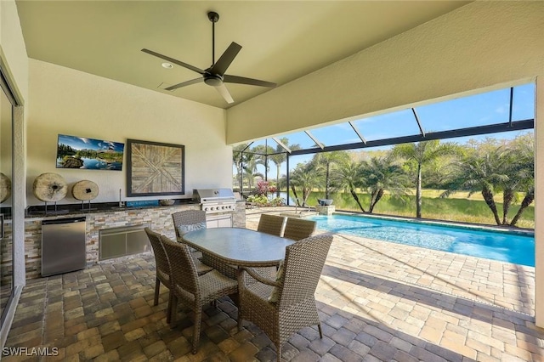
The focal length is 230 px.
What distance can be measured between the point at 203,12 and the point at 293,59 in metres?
1.58

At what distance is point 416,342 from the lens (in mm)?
2055

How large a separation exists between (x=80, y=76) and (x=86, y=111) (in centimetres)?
62

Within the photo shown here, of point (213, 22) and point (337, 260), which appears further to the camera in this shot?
point (337, 260)

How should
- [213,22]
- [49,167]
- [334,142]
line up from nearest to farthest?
[213,22] → [49,167] → [334,142]

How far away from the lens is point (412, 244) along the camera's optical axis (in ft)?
18.8

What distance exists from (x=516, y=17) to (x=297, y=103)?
297cm

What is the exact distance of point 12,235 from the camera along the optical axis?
290 cm

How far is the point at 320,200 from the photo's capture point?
1009 centimetres

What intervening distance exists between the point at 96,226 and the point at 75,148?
4.71ft

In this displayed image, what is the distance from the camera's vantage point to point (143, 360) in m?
1.82

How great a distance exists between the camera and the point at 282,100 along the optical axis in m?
4.84

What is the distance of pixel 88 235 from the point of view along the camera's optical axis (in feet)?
12.6

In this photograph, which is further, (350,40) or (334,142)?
(334,142)

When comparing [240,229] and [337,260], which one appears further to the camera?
[337,260]

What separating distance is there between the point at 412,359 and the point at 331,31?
144 inches

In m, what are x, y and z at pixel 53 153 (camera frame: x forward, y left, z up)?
(3.93, 3.74, 0.47)

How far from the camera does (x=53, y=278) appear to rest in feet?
11.1

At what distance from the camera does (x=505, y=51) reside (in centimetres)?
242

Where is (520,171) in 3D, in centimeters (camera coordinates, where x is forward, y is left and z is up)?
(692, -750, 30)

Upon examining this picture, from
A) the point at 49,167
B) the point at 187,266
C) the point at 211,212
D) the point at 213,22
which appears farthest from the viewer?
the point at 211,212

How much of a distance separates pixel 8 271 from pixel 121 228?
153 cm

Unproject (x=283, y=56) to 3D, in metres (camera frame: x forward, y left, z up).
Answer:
(3.66, -0.18, 1.99)
